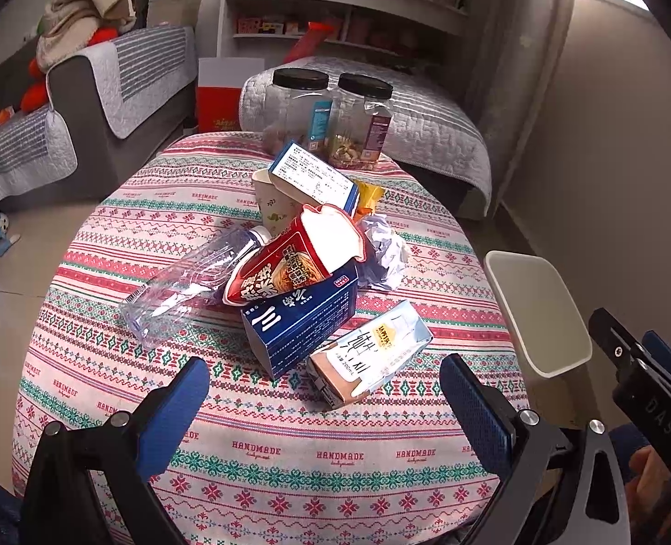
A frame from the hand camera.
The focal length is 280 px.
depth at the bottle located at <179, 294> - 9 in.
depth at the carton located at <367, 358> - 9 in.
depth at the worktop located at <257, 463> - 7 in.
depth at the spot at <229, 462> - 7 in.
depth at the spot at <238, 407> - 8 in.
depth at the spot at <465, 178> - 21 in.
